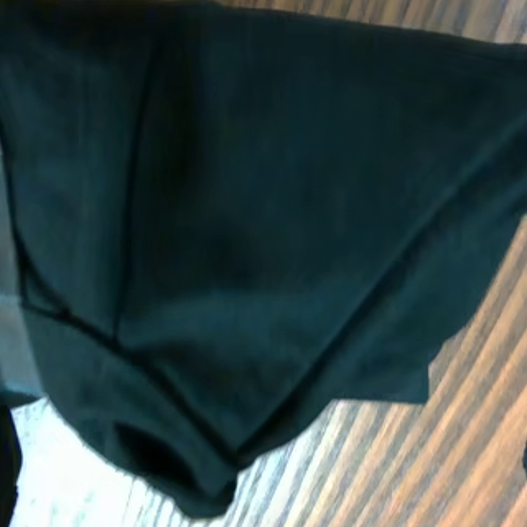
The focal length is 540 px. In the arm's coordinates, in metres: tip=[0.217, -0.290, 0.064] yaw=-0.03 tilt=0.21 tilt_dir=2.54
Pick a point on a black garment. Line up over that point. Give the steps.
Black garment: pixel (280, 168)
Going straight down, the gripper lands at: (330, 274)
Error right in the picture ≈ -0.009 m
Error up in the picture ≈ 0.040 m
Picture right, in the arm's axes = (cos(yaw), sin(yaw)) = (cos(-0.03), sin(-0.03)) = (1.000, -0.030)
Picture up, in the arm's axes = (-sin(yaw), cos(yaw)) = (0.030, 1.000)
Move = error right * picture right + error up * picture up = -0.009 * (1.000, -0.030) + 0.040 * (0.030, 1.000) = (-0.008, 0.040) m
Target = tip + move = (0.217, -0.290) + (-0.008, 0.040) = (0.209, -0.250) m
Distance to move = sqrt((-0.008)^2 + 0.040^2) = 0.041 m
Lined up already (within 0.02 m)? 0.041 >= 0.02, so no
